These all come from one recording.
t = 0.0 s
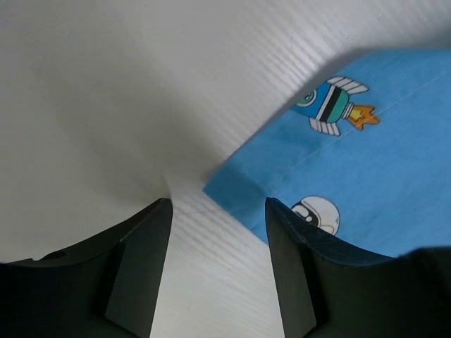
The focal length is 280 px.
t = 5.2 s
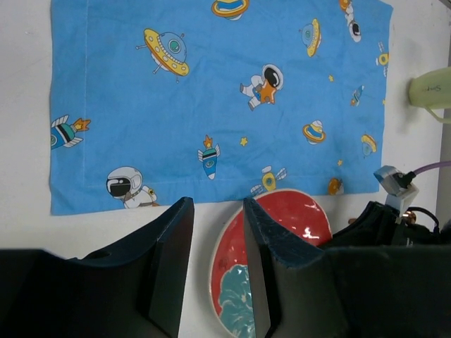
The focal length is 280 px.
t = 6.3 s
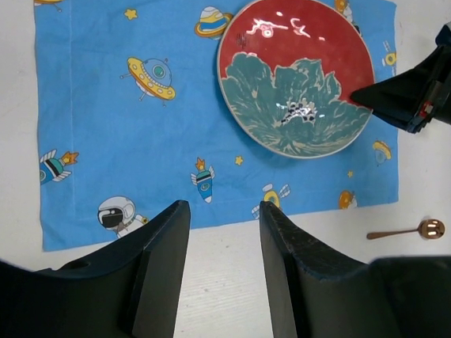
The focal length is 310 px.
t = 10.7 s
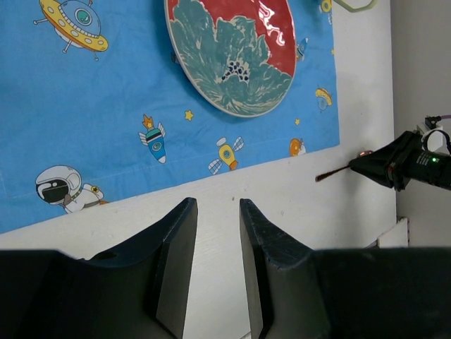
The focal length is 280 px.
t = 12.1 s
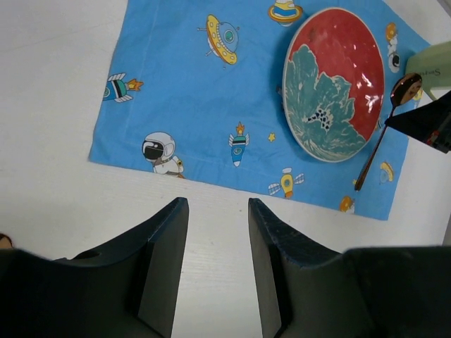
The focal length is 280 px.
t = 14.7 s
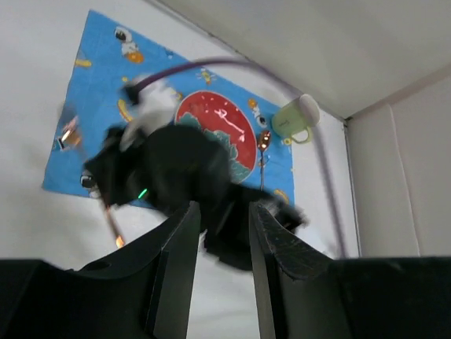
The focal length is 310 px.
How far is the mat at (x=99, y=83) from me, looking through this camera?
21.7 inches.
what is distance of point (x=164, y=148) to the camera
10.4 inches.
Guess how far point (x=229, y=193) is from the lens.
12.5 inches.
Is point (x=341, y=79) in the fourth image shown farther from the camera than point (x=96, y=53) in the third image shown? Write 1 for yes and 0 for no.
1
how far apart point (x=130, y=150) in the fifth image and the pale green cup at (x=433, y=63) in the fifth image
20.1 inches.
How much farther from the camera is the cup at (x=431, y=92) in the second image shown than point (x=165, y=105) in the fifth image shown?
9.8 inches.
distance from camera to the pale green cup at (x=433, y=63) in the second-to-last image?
18.3 inches.
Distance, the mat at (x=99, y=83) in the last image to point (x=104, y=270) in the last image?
21.8 inches.
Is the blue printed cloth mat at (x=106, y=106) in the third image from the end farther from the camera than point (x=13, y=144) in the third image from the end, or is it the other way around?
The blue printed cloth mat at (x=106, y=106) in the third image from the end.
